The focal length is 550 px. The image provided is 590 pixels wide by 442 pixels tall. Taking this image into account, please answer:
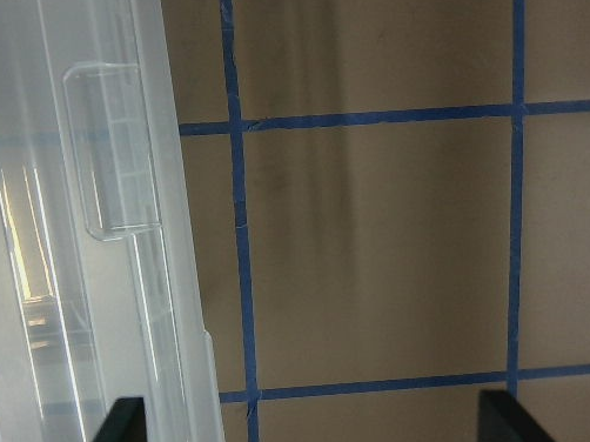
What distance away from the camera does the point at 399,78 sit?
452 millimetres

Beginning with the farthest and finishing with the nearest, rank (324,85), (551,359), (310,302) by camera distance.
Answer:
(551,359) > (310,302) > (324,85)

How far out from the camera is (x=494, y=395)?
0.469ft

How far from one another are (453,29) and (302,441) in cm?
38.2

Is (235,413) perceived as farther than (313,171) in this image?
Yes

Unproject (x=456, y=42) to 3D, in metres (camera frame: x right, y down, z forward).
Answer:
(0.132, -0.146, 0.452)

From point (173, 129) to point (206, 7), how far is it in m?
0.19

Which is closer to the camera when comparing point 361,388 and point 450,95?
point 450,95

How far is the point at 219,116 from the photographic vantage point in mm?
444

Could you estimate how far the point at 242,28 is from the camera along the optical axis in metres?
0.43

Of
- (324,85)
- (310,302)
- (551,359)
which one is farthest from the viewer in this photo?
(551,359)

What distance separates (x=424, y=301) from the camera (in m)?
0.49

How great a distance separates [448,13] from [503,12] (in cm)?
4.6

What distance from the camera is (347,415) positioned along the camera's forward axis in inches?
19.84

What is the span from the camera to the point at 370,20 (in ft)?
1.45

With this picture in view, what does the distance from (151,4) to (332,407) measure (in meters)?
0.37

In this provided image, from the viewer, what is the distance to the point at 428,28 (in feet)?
1.47

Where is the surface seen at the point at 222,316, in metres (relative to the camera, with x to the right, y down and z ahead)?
(-0.063, 0.083, 0.476)

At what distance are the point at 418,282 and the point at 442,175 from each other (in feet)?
0.31

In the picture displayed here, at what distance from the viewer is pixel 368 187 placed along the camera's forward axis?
46.7 cm

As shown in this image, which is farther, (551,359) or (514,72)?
(551,359)

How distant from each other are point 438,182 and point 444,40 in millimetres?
117

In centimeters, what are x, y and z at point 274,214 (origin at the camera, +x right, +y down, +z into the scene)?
(-1.8, -0.6, 46.3)
